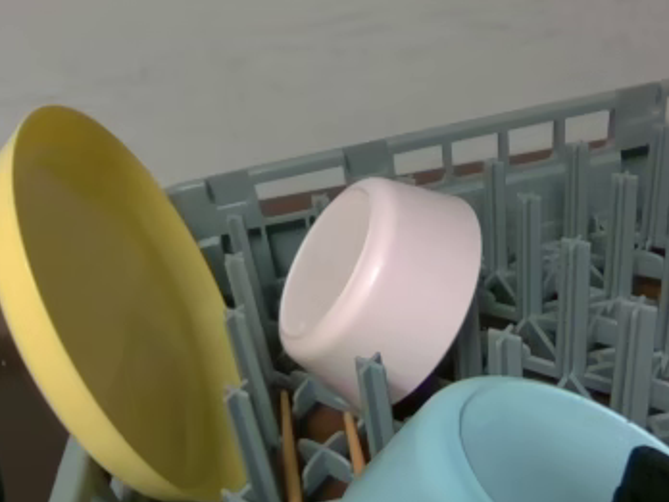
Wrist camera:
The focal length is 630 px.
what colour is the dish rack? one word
Grey
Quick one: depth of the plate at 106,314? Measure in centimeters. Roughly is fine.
26 centimetres.
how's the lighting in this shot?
It's a bit dim and soft, but the dishes are still easy to make out.
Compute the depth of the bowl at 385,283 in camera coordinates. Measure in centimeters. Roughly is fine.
27 centimetres.
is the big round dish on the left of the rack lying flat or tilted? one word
Tilted
